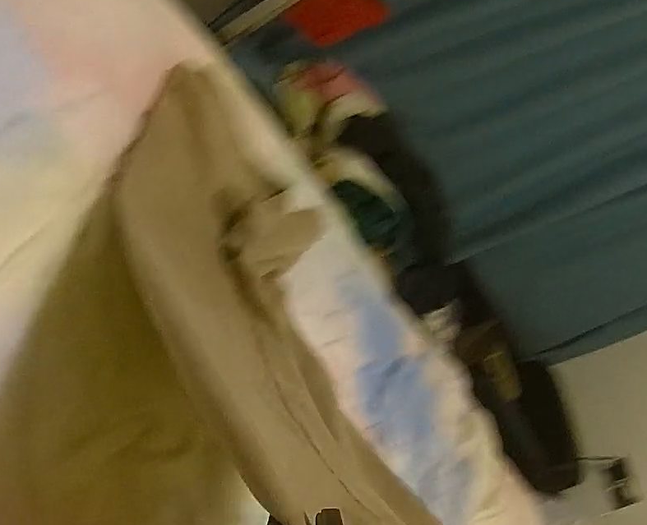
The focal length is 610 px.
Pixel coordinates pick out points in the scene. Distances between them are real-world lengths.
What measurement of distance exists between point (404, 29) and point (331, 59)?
0.229 meters

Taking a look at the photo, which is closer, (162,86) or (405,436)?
(162,86)

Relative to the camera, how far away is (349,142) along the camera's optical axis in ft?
4.974

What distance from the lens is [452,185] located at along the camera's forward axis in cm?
194.9

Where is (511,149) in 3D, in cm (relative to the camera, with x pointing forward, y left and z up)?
(186.8, -59.2, 37.1)

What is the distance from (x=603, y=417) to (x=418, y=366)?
4.619ft

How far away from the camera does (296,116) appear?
61.44 inches

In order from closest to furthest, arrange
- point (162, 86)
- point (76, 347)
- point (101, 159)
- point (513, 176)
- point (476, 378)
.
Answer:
point (76, 347)
point (101, 159)
point (162, 86)
point (476, 378)
point (513, 176)

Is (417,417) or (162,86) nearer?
(162,86)

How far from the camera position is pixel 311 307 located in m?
0.717

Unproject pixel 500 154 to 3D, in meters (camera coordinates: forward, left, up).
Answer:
(1.882, -0.557, 0.355)

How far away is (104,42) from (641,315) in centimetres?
216.0

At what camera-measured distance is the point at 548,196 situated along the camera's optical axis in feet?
6.361

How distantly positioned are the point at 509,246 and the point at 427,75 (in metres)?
0.662

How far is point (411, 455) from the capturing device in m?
0.779

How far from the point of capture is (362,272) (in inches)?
35.00

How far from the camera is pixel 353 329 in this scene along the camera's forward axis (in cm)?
78.6
